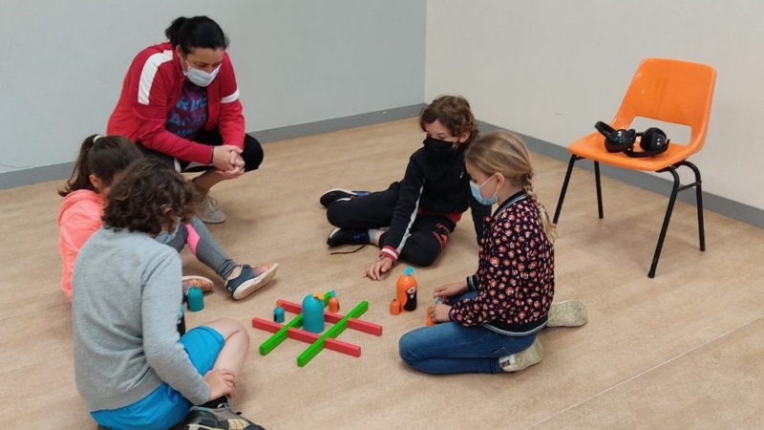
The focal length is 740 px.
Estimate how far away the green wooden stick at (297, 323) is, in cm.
235.2
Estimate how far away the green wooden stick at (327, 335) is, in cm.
237.1
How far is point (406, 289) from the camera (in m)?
2.506
